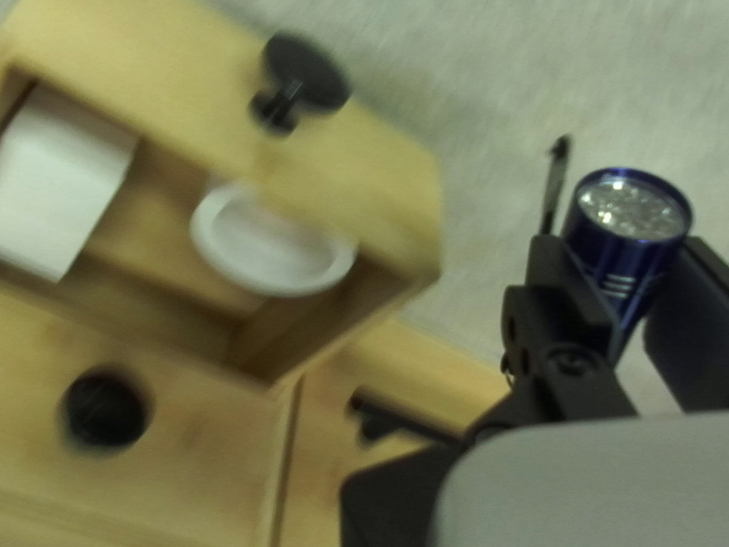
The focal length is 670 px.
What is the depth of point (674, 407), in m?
0.427
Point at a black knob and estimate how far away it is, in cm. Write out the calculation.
Pixel: (105, 408)
Opposite edges: (63, 410), (147, 410)
Span in pixels = 147 - 63 = 84 px
Real span ~ 2.8 cm
Depth = focal length * real span / span in pixels = 670 * 2.8 / 84 = 22.3 cm
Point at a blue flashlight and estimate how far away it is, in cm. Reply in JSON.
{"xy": [625, 227], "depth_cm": 14.6}
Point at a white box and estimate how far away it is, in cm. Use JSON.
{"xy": [49, 184], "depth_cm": 23.9}
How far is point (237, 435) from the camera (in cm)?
28.3
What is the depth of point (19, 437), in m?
0.232
